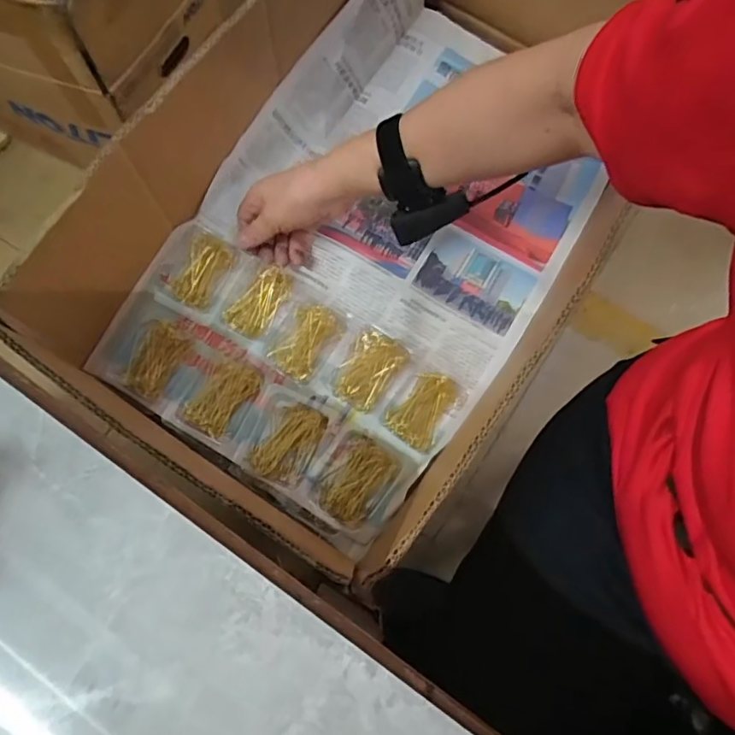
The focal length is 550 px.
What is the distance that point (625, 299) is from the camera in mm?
1261

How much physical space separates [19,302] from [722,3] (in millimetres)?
438

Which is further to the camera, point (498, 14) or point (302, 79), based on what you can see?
point (498, 14)

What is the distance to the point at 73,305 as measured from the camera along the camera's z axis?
0.454 meters

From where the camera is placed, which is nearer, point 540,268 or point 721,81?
point 721,81

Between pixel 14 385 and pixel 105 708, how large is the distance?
170 millimetres

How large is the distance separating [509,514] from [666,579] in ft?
0.427

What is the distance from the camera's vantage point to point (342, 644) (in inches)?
10.08

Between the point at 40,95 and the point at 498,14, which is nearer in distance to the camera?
the point at 498,14

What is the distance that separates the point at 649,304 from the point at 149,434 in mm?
1161

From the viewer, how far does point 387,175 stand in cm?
44.1

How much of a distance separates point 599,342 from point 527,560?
0.799 m

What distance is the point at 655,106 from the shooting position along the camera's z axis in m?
0.245

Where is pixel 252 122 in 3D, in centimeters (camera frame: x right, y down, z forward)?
(-11.8, -25.1, 56.1)

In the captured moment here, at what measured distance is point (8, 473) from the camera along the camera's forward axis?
0.273m

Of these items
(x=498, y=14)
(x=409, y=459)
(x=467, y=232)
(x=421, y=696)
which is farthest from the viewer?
(x=498, y=14)

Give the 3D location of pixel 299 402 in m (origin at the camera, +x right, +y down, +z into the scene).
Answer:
(-0.064, 0.033, 0.514)

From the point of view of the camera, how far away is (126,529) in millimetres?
270

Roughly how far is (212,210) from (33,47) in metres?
0.535

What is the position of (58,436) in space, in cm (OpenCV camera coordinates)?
(-15.9, 3.5, 28.1)

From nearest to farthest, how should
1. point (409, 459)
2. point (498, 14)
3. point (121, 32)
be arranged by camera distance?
1. point (409, 459)
2. point (498, 14)
3. point (121, 32)

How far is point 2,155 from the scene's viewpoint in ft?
4.104

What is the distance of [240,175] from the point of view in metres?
0.573
